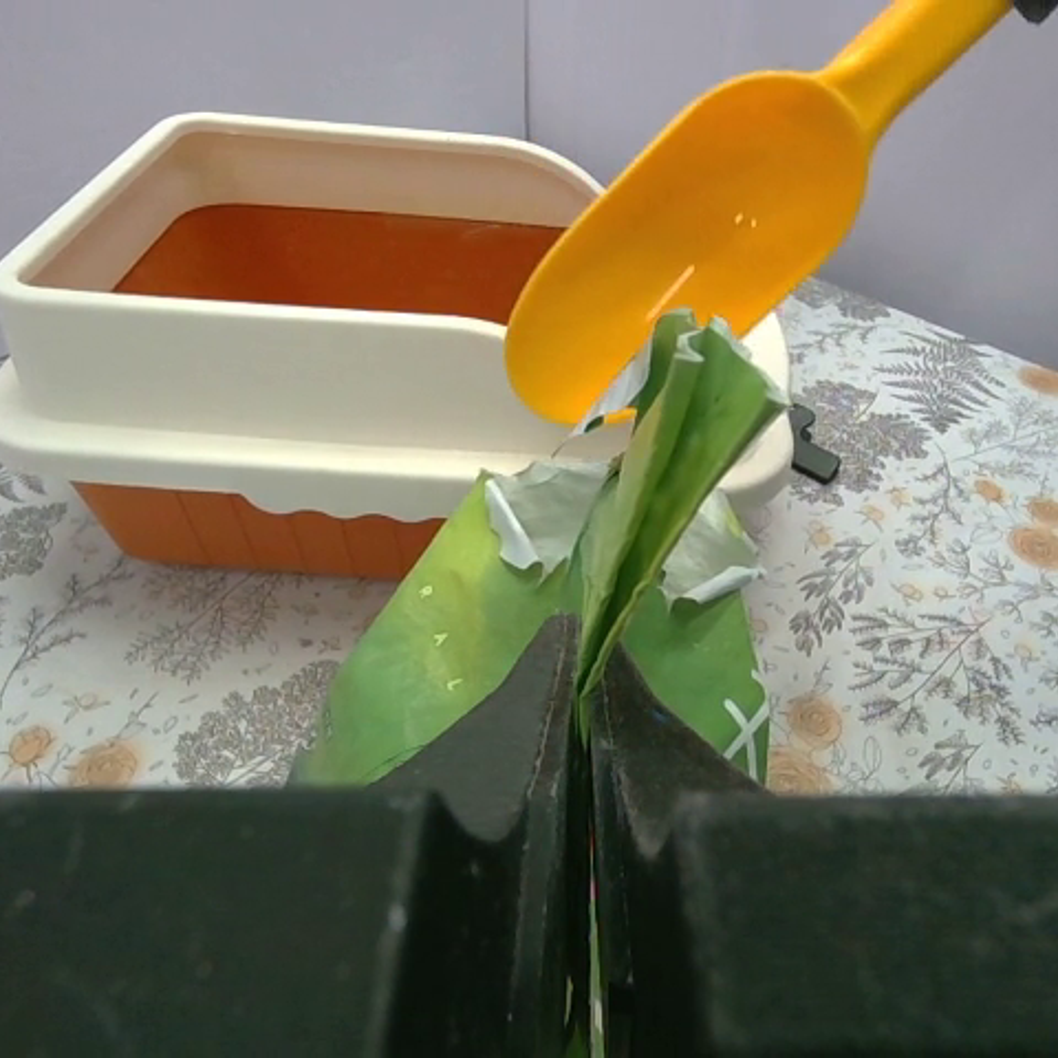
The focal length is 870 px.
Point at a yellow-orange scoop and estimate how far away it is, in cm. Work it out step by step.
Location: (743, 197)
Edges: (680, 115), (823, 258)
Size in pixels = √((823 - 680)² + (258 - 115)²) = 202 px
Actual size ≈ 5.8 cm
Distance from the camera = focal length · actual size / size in pixels = 870 · 5.8 / 202 = 25.0 cm
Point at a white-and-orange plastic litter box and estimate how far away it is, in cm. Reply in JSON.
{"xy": [252, 329], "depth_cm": 35.6}
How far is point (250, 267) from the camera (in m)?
0.576
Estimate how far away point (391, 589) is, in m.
0.474
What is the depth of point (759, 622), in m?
0.478
